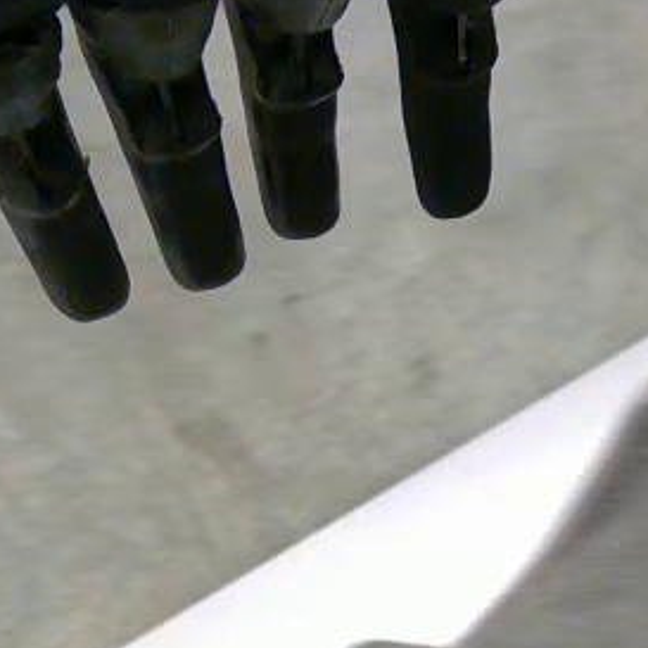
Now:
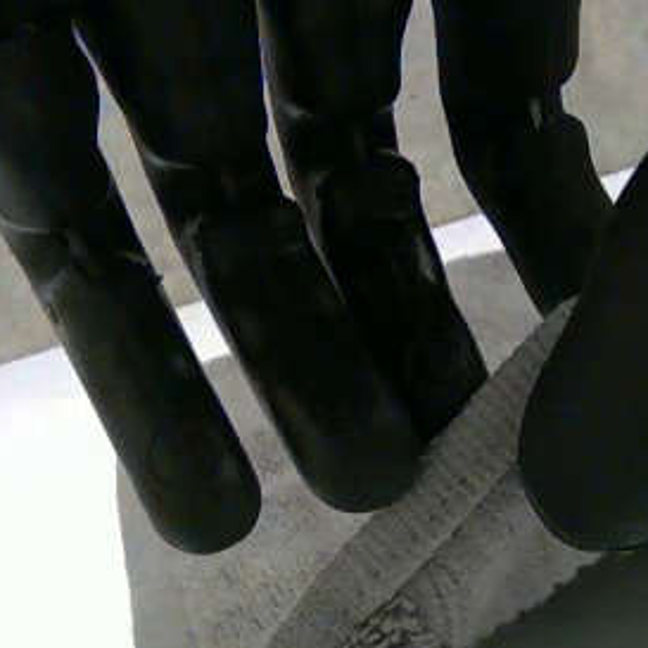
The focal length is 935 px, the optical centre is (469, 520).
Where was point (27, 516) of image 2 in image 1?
out of view
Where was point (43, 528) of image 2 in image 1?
out of view
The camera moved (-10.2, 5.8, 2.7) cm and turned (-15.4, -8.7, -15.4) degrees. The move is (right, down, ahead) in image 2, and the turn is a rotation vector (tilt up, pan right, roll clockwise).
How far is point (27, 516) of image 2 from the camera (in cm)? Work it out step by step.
Same point in image 1: out of view, so can't triangulate
Estimated depth ≈ 38.2 cm
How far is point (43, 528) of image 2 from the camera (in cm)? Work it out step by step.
Same point in image 1: out of view, so can't triangulate
Estimated depth ≈ 36.8 cm
